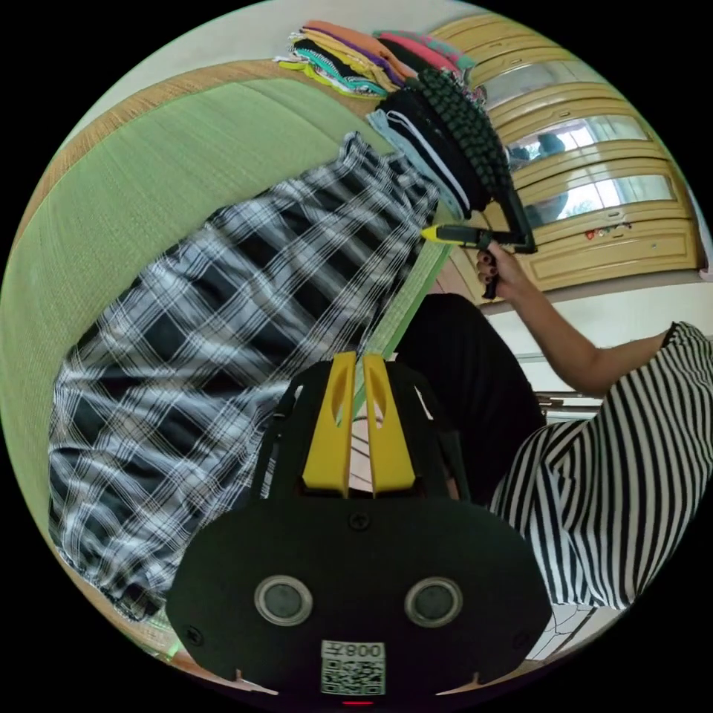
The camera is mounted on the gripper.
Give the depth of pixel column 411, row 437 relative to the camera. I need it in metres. 0.07
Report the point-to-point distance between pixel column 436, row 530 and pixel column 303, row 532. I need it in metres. 0.04
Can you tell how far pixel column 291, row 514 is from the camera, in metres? 0.05
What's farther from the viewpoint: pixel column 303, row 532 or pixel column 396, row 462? pixel column 396, row 462
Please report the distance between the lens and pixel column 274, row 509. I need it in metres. 0.05
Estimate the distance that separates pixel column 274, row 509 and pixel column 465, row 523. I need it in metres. 0.05
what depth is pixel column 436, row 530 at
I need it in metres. 0.04
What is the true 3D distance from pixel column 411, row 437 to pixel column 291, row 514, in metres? 0.05
